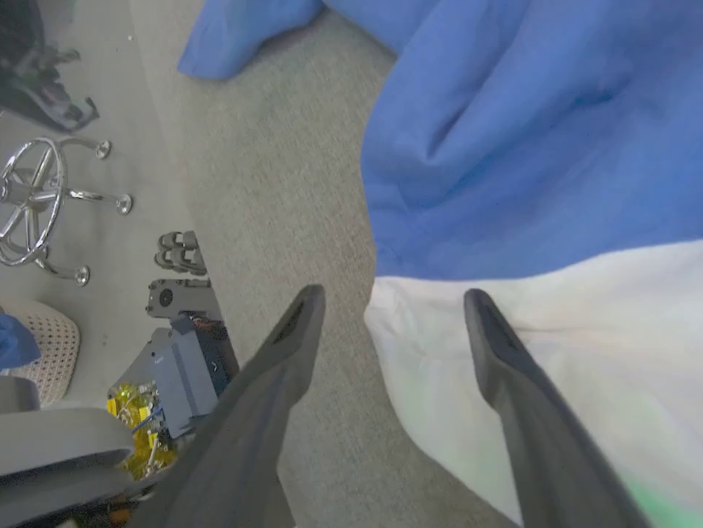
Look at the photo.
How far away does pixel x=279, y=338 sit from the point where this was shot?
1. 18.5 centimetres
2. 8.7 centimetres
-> 2
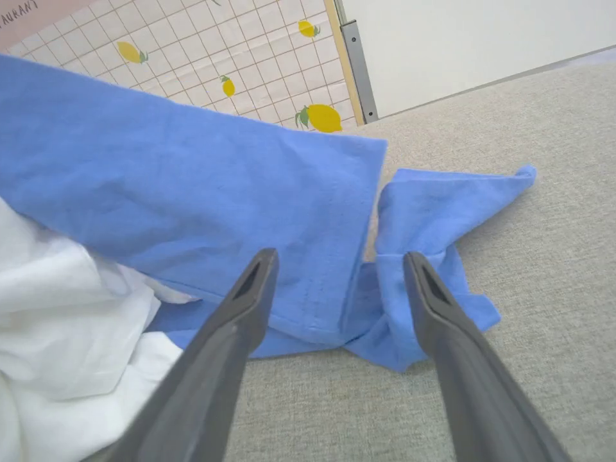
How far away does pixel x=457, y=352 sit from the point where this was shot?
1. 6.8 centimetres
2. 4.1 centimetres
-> 1
